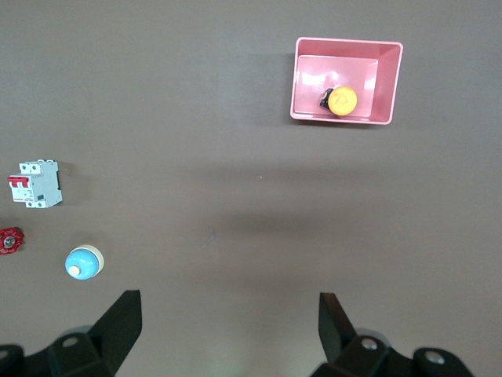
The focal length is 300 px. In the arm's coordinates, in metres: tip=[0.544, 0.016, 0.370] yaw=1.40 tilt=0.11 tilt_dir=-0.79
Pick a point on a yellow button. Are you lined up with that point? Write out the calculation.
Yellow button: pixel (342, 101)
Going straight down, the gripper lands at: (258, 179)
Error right in the picture ≈ 0.119 m
Error up in the picture ≈ 0.124 m
Picture right, in the arm's axes = (cos(yaw), sin(yaw)) = (cos(1.40), sin(1.40)) = (0.170, 0.985)
Picture up, in the arm's axes = (-sin(yaw), cos(yaw)) = (-0.985, 0.170)
Move = error right × picture right + error up × picture up = 0.119 × (0.170, 0.985) + 0.124 × (-0.985, 0.170) = (-0.102, 0.138) m
Goal = tip + move = (0.544, 0.016) + (-0.102, 0.138) = (0.442, 0.154) m
Length of the move = √((-0.102)² + 0.138²) = 0.172 m
Lined up (within 0.02 m)? 0.172 ≥ 0.02, so no
